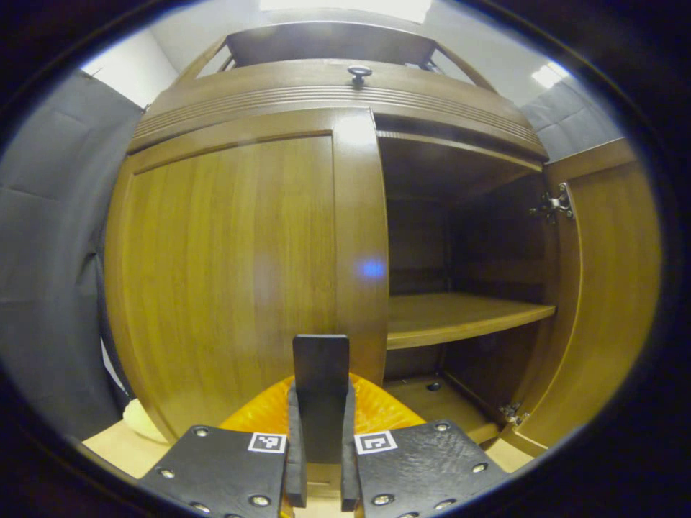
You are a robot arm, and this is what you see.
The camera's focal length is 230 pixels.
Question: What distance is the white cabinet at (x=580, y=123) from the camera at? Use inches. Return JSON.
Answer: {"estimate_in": null}

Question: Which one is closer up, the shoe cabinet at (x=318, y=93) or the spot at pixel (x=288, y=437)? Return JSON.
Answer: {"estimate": "spot at pixel (x=288, y=437)"}

